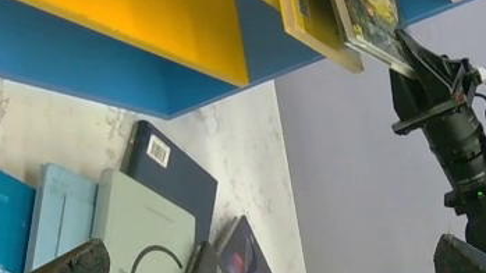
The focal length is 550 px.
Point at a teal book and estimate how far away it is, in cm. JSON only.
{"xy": [66, 194], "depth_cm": 51.2}
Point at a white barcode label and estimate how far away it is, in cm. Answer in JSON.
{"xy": [159, 152], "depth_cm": 68.2}
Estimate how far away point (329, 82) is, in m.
1.03
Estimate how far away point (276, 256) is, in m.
0.90
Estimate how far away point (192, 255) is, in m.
0.64
